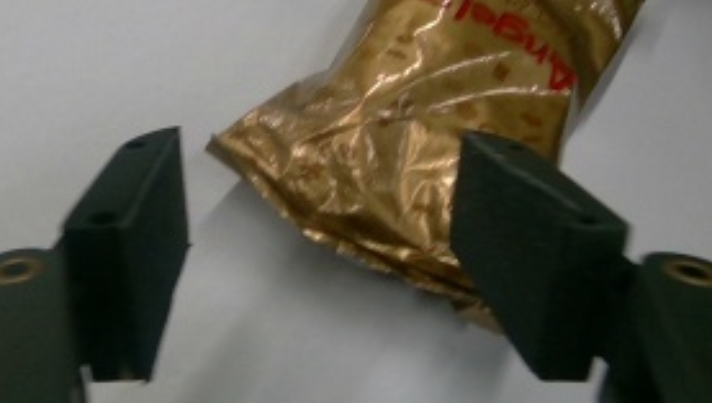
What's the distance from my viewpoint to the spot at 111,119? 7.0 in
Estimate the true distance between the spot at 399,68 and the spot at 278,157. 2.0 in
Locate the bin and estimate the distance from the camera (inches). Not found
